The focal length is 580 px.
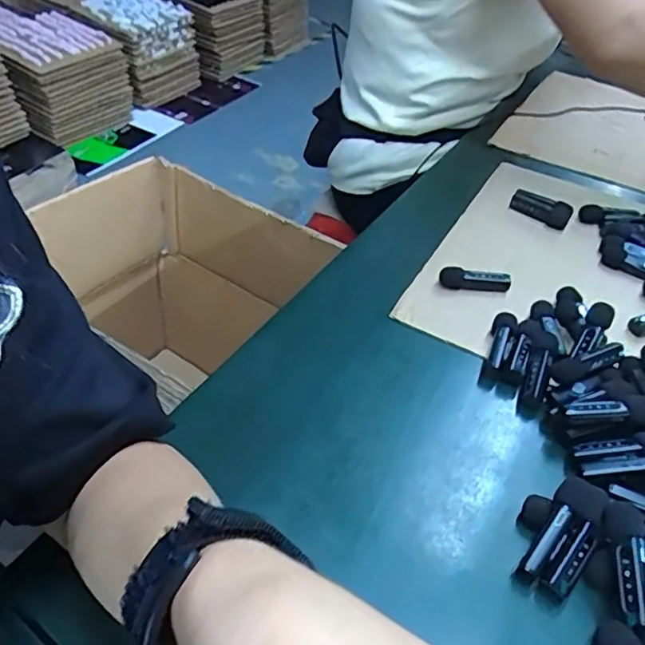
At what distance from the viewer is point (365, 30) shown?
2.946ft

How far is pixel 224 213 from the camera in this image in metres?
0.801

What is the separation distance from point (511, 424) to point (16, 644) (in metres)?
0.344

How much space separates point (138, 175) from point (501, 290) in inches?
22.44

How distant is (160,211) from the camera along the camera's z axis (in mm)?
882

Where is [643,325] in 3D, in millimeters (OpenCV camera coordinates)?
(285, 2, 519)

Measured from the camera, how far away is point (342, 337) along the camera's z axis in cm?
49.9

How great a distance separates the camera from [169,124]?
241.6 cm

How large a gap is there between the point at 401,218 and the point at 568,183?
244mm

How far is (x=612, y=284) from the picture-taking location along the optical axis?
0.581 meters

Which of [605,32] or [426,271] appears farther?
[605,32]

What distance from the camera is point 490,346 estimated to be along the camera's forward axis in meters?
0.496

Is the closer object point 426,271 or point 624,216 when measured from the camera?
point 426,271

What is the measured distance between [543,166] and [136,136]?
6.260 ft

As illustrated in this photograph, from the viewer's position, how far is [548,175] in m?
0.759

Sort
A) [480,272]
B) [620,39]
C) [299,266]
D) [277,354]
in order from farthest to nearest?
1. [299,266]
2. [620,39]
3. [480,272]
4. [277,354]

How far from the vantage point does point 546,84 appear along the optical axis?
3.473ft

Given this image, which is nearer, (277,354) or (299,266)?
(277,354)

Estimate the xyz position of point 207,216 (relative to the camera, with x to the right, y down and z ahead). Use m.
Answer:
(-0.163, -0.150, 0.830)

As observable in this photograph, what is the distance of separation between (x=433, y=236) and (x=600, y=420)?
0.935 feet

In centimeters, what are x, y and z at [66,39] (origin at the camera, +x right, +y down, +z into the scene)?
(-94.4, -104.4, 215.6)

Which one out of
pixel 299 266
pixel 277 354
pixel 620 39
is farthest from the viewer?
pixel 299 266

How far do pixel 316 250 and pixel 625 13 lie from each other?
0.430 metres
